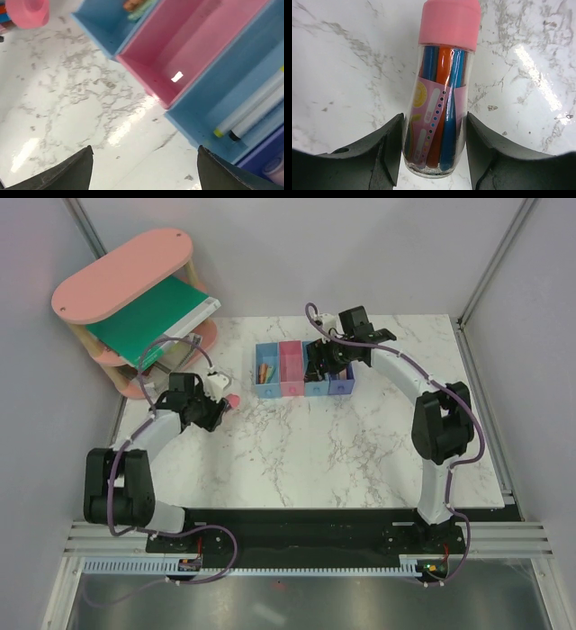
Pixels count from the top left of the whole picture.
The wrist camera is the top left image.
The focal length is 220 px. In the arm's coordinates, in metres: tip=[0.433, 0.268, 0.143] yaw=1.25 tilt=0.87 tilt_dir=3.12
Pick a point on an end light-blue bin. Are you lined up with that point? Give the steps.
End light-blue bin: at (104, 17)
Going straight down, the gripper lands at: (180, 135)
Error right in the picture: about -0.086 m
Error up in the picture: about 0.144 m
Picture right, in the arm's axes = (cos(yaw), sin(yaw)) = (cos(1.25), sin(1.25)) = (0.315, 0.949)
Picture up, in the arm's axes = (-sin(yaw), cos(yaw)) = (-0.949, 0.315)
Move = error right * picture right + error up * picture up = -0.086 * (0.315, 0.949) + 0.144 * (-0.949, 0.315) = (-0.164, -0.036) m
Target = tip + move = (0.433, 0.268) + (-0.164, -0.036) = (0.269, 0.232) m
Distance to move = sqrt((-0.164)^2 + (-0.036)^2) = 0.168 m
Lined up (within 0.02 m)? 0.168 >= 0.02, so no
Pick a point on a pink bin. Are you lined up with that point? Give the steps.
Pink bin: at (215, 34)
Going straight down, the gripper lands at: (180, 135)
Error right in the picture: about 0.041 m
Error up in the picture: about 0.117 m
Picture right, in the arm's axes = (cos(yaw), sin(yaw)) = (cos(1.25), sin(1.25)) = (0.315, 0.949)
Picture up, in the arm's axes = (-sin(yaw), cos(yaw)) = (-0.949, 0.315)
Move = error right * picture right + error up * picture up = 0.041 * (0.315, 0.949) + 0.117 * (-0.949, 0.315) = (-0.098, 0.076) m
Target = tip + move = (0.433, 0.268) + (-0.098, 0.076) = (0.335, 0.344) m
Distance to move = sqrt((-0.098)^2 + 0.076^2) = 0.124 m
Lined up (within 0.02 m)? 0.124 >= 0.02, so no
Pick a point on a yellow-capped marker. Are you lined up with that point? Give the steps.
Yellow-capped marker: at (264, 93)
Going straight down, the gripper lands at: (180, 135)
Error right in the picture: about 0.092 m
Error up in the picture: about 0.047 m
Picture right, in the arm's axes = (cos(yaw), sin(yaw)) = (cos(1.25), sin(1.25)) = (0.315, 0.949)
Picture up, in the arm's axes = (-sin(yaw), cos(yaw)) = (-0.949, 0.315)
Move = error right * picture right + error up * picture up = 0.092 * (0.315, 0.949) + 0.047 * (-0.949, 0.315) = (-0.016, 0.102) m
Target = tip + move = (0.433, 0.268) + (-0.016, 0.102) = (0.417, 0.370) m
Distance to move = sqrt((-0.016)^2 + 0.102^2) = 0.103 m
Lined up (within 0.02 m)? 0.103 >= 0.02, so no
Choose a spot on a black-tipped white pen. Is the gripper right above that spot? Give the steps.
Black-tipped white pen: at (273, 106)
Going straight down, the gripper lands at: (180, 135)
Error right in the picture: about 0.099 m
Error up in the picture: about 0.034 m
Picture right, in the arm's axes = (cos(yaw), sin(yaw)) = (cos(1.25), sin(1.25)) = (0.315, 0.949)
Picture up, in the arm's axes = (-sin(yaw), cos(yaw)) = (-0.949, 0.315)
Move = error right * picture right + error up * picture up = 0.099 * (0.315, 0.949) + 0.034 * (-0.949, 0.315) = (-0.001, 0.105) m
Target = tip + move = (0.433, 0.268) + (-0.001, 0.105) = (0.432, 0.373) m
Distance to move = sqrt((-0.001)^2 + 0.105^2) = 0.105 m
Lined up (within 0.02 m)? 0.105 >= 0.02, so no
